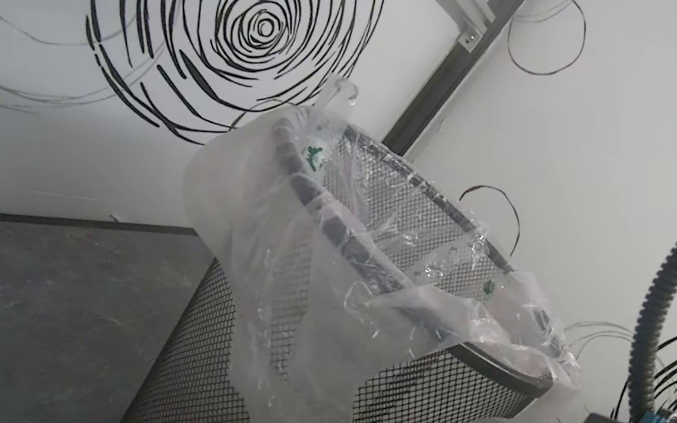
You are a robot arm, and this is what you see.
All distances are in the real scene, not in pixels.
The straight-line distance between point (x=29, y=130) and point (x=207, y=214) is thirty-three centimetres.
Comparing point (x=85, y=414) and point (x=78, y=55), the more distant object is point (x=78, y=55).
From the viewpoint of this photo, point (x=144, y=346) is fifty-three centimetres away.
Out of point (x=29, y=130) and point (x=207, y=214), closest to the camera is point (x=207, y=214).
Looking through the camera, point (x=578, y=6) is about seventy-seven centimetres away.
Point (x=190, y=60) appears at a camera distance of sixty-two centimetres.
